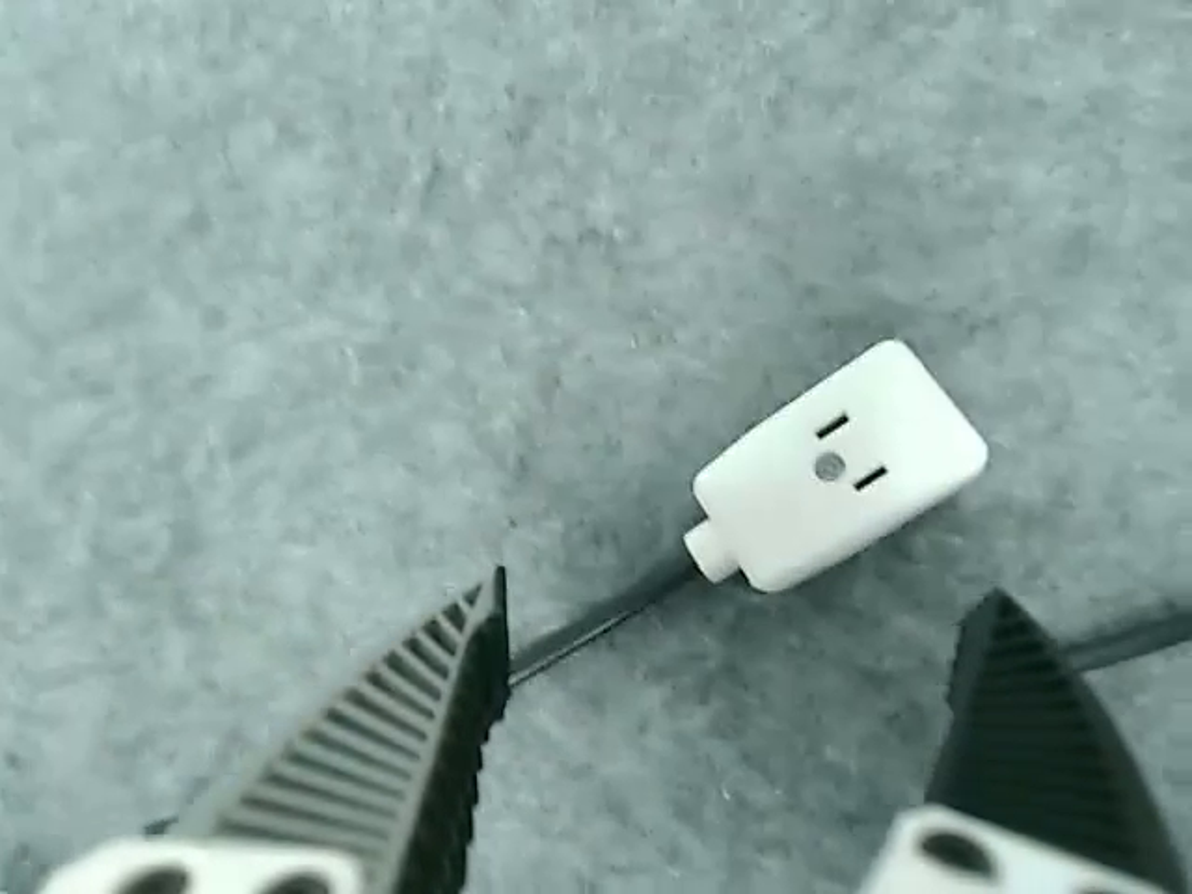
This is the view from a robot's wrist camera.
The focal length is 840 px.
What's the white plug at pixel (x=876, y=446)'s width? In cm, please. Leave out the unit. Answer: 3.1
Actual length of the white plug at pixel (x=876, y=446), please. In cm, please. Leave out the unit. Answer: 5.8
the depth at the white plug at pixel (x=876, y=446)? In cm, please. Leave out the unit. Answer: 15.9
